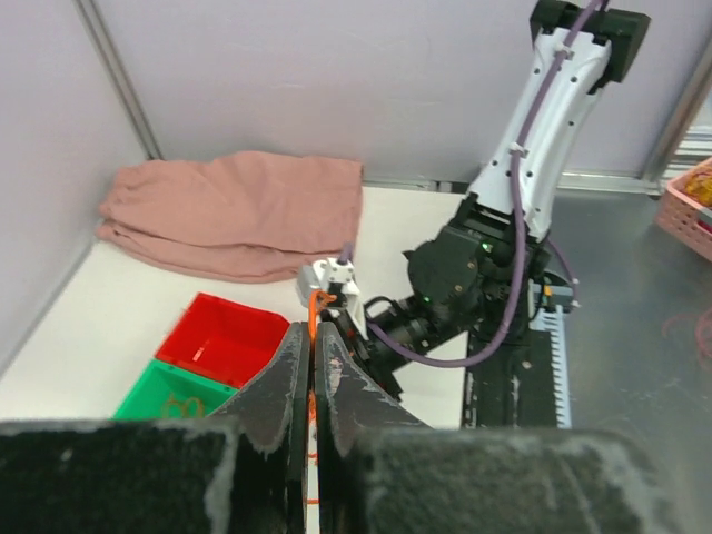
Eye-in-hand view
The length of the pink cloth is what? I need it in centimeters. 48.7 centimeters
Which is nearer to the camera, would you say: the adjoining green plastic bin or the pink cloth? the adjoining green plastic bin
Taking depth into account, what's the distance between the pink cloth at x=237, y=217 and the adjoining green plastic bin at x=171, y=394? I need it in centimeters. 35.7 centimeters
